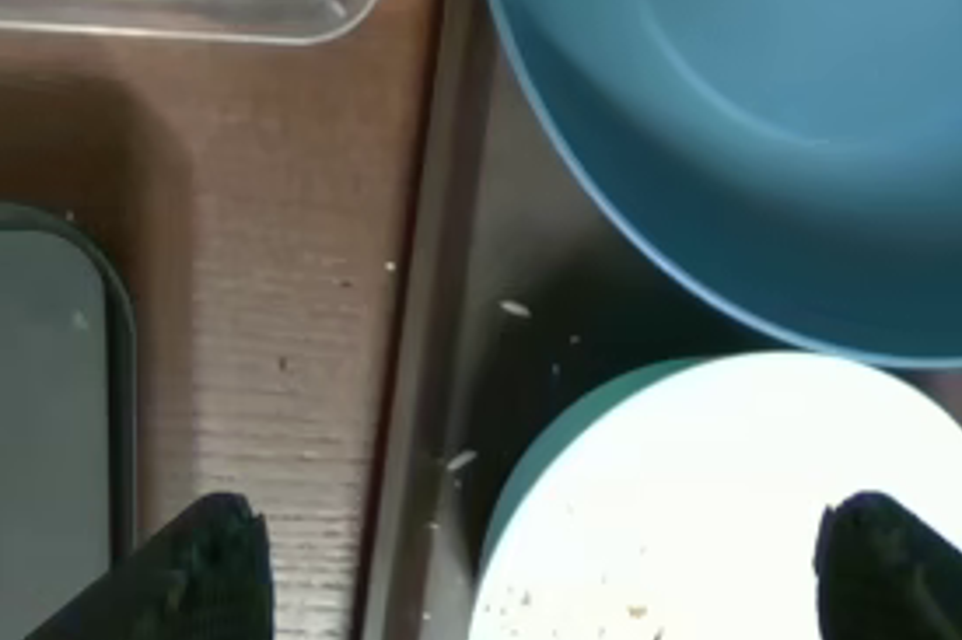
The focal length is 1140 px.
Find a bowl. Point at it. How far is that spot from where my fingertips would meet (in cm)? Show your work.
Where the fingertips would meet: pixel (525, 555), depth: about 9.5 cm
Bowl: pixel (711, 449), depth: about 25.1 cm
Forward = object depth - fingertip depth = 25.1 - 9.5 = 15.6 cm
Right of the fingertips: about 4.0 cm
Down from the fingertips: about 3.2 cm
Total distance = sqrt(forward^2 + right^2 + down^2) = sqrt(15.6^2 + 4.0^2 + 3.2^2) = 16.4 cm
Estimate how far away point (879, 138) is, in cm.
27.7
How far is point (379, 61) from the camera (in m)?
0.251
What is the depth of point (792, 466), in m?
0.257
